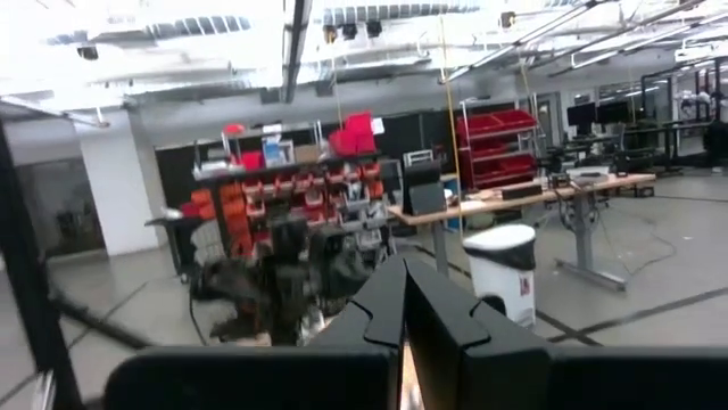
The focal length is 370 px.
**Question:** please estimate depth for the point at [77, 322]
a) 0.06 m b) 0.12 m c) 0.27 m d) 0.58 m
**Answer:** d

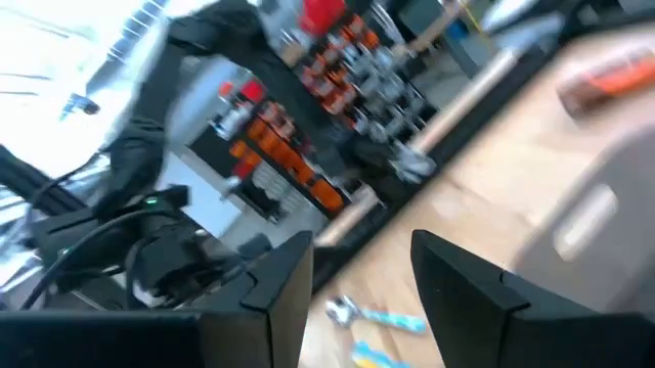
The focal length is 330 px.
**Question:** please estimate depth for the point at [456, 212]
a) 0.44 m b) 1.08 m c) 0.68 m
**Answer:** a

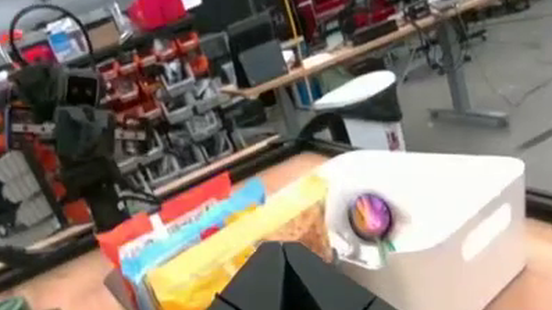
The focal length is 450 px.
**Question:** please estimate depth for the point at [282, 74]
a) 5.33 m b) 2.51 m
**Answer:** b

